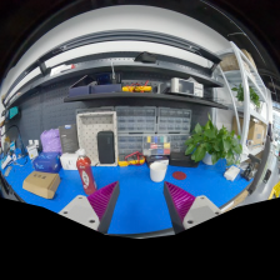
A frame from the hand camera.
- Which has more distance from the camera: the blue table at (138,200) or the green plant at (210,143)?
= green plant
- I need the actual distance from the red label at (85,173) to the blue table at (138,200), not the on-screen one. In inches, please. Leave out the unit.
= 9.9
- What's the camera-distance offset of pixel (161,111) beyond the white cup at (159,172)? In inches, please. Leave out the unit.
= 8.8
